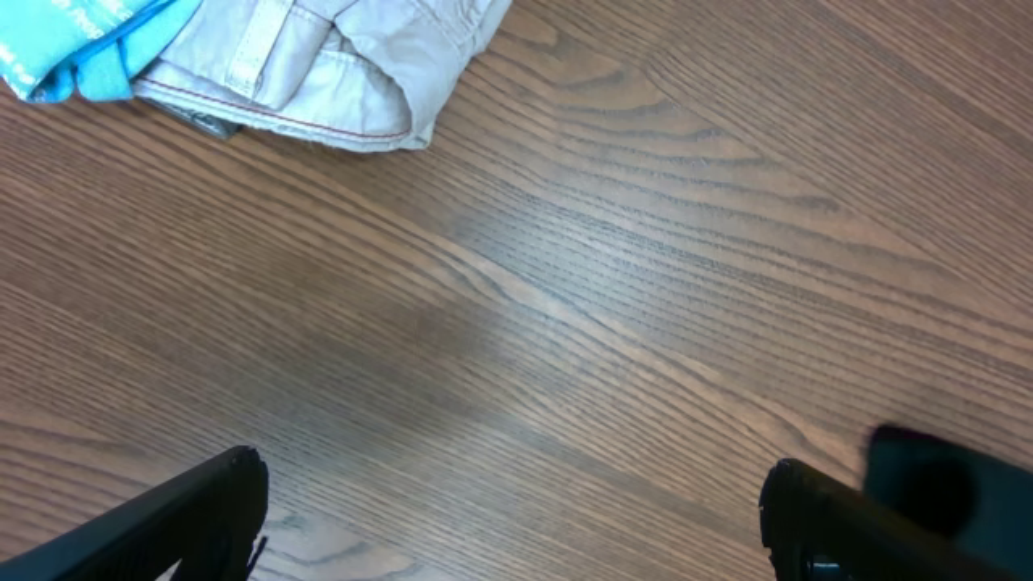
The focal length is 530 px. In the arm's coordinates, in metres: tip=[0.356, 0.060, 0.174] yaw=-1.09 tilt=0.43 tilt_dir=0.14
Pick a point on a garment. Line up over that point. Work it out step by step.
Garment: at (331, 71)
Spot straight below the gripper: (463, 338)
Offset right in the image ≈ -0.057 m
Offset up in the image ≈ 0.116 m
Image right, in the arm's axes = (cos(yaw), sin(yaw)) = (cos(-1.09), sin(-1.09)) = (0.462, -0.887)
Image up, in the arm's axes = (-sin(yaw), cos(yaw)) = (0.887, 0.462)
Move = offset right × image right + offset up × image up = -0.057 × (0.462, -0.887) + 0.116 × (0.887, 0.462) = (0.077, 0.104) m
New position = tip + move = (0.356, 0.060) + (0.077, 0.104) = (0.433, 0.164) m
Distance to move = √(0.077² + 0.104²) = 0.129 m
Lined up to begin with (within 0.02 m)? 0.129 ≥ 0.02, so no
